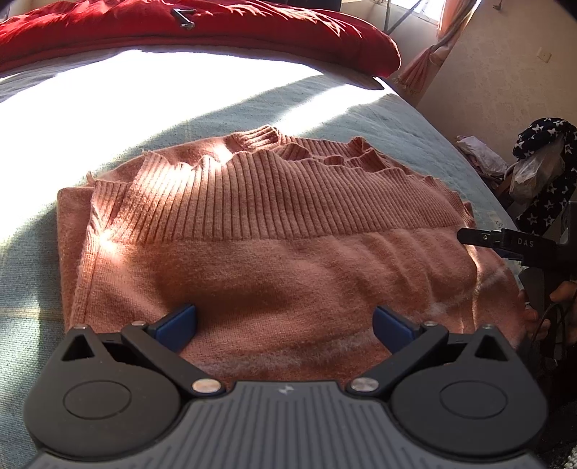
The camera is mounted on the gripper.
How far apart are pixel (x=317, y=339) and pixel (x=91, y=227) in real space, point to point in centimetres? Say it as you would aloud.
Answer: fifteen centimetres
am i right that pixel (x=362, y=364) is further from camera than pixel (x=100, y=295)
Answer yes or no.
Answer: yes
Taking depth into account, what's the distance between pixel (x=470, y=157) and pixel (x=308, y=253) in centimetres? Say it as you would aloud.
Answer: one hundred twenty-nine centimetres
